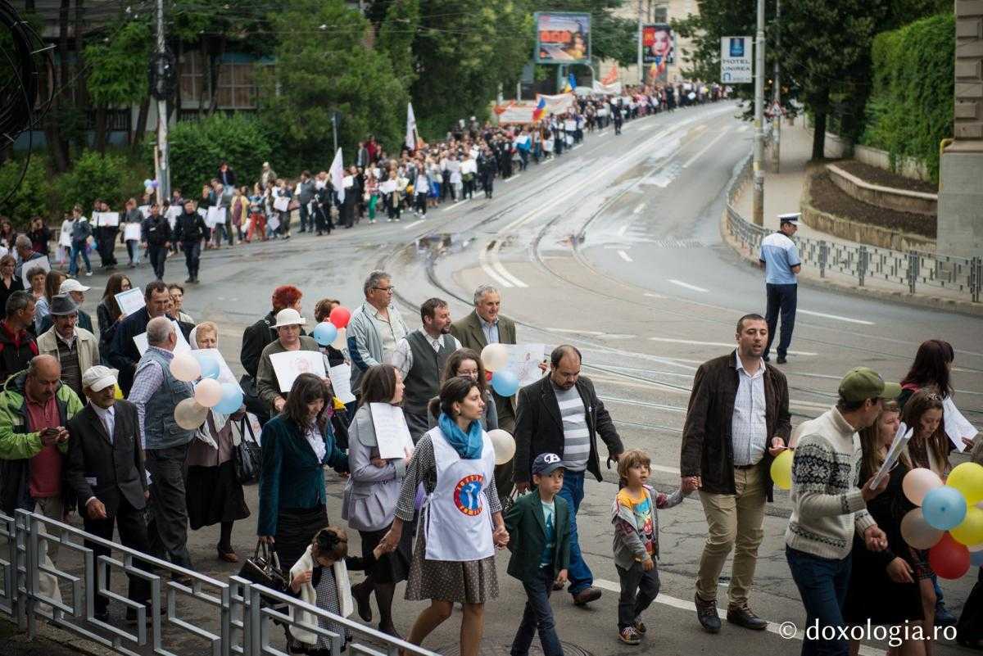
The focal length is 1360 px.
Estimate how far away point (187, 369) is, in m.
8.953
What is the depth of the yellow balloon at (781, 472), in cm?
787.1
